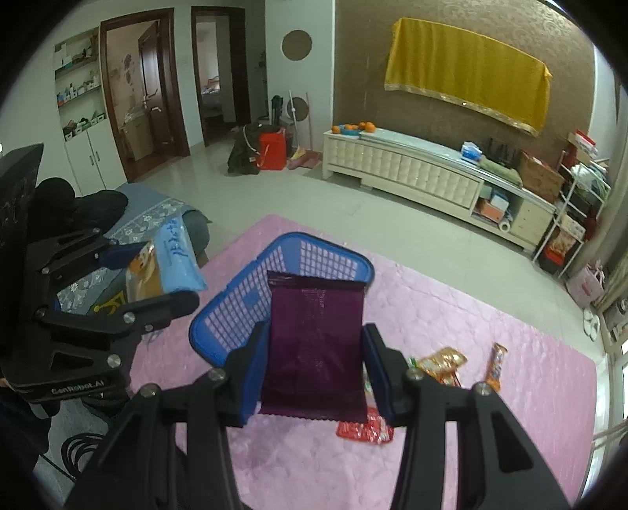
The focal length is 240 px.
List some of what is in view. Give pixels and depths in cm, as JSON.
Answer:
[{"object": "blue plastic lattice basket", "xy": [314, 255], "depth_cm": 41.4}, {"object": "flat purple foil packet", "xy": [314, 348], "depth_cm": 11.5}]

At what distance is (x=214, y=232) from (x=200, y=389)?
54.46 inches

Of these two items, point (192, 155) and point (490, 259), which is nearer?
point (490, 259)

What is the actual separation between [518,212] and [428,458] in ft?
5.49

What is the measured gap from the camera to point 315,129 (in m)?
1.81

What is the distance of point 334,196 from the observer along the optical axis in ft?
5.09

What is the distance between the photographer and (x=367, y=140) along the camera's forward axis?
1.38 metres

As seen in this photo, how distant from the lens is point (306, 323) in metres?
0.12

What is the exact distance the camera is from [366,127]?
1.39 meters

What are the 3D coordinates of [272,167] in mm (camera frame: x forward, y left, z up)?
(1848, 354, 817)

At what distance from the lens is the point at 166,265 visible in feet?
0.40

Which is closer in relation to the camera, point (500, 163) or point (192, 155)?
point (500, 163)

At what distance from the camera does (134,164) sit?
247.4 cm

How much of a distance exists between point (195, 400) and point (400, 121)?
1899 mm

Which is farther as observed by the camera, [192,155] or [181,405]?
[192,155]

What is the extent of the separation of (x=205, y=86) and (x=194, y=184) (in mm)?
2782

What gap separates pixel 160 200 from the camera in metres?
0.77

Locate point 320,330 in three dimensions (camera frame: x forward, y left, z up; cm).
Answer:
(11.9, -0.3, -3.2)
